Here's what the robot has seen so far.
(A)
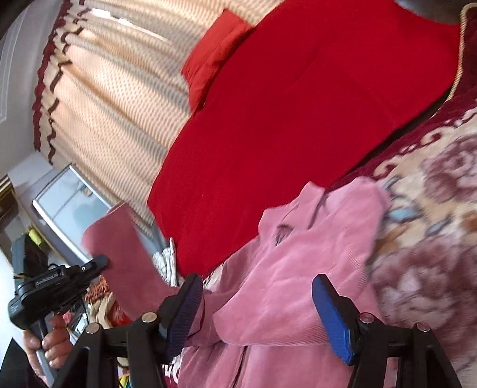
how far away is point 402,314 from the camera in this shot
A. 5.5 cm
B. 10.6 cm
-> B. 10.6 cm
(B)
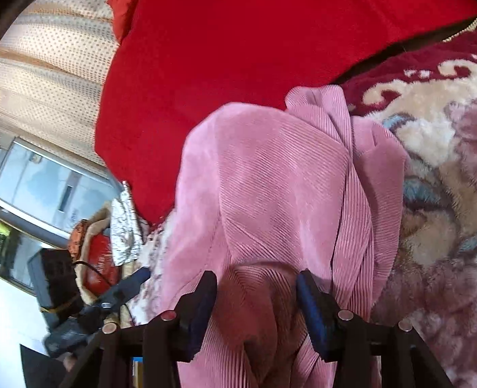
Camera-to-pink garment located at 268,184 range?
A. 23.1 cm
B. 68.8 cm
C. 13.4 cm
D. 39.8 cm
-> C. 13.4 cm
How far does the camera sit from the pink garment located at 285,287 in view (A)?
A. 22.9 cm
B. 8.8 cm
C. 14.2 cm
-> A. 22.9 cm
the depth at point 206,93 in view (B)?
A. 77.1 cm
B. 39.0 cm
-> B. 39.0 cm
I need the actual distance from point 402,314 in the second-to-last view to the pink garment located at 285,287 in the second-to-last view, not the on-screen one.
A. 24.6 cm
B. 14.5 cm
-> B. 14.5 cm
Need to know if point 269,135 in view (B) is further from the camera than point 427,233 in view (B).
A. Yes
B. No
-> A. Yes
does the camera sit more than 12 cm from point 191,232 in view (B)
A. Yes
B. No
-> A. Yes
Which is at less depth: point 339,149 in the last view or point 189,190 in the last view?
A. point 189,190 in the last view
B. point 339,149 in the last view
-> B. point 339,149 in the last view
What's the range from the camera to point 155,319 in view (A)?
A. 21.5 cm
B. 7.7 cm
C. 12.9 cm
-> B. 7.7 cm
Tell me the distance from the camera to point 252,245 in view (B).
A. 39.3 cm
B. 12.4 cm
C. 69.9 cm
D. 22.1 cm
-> B. 12.4 cm
